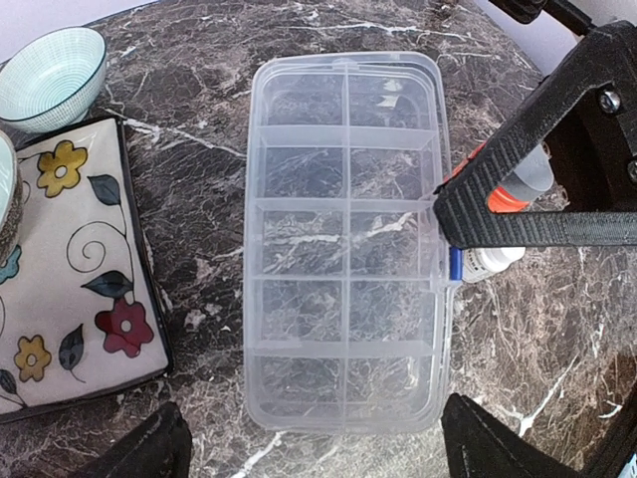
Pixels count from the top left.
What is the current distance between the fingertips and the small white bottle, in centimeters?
Around 19.3 centimeters.
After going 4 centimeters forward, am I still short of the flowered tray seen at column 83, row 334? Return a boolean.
True
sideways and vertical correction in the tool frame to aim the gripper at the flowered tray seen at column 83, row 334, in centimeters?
15.4 centimeters to the left, 4.6 centimeters down.
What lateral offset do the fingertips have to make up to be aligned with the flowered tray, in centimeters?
15.4 centimeters to the left.
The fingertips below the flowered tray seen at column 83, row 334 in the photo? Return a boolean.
True.
